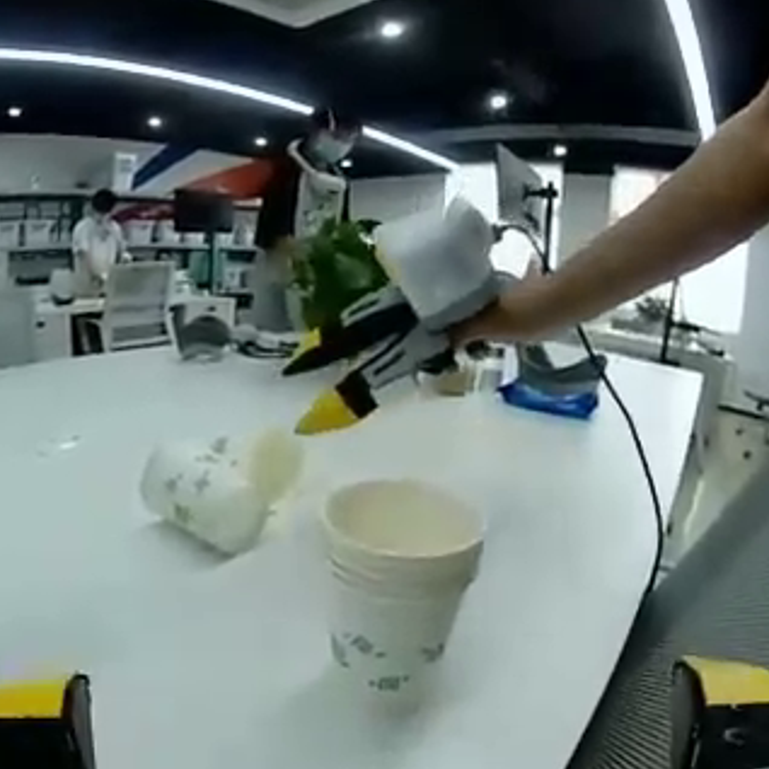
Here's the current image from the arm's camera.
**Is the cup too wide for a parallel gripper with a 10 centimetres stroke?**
No.

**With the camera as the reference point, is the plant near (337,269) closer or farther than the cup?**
Farther.

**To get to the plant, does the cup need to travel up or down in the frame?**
Up.

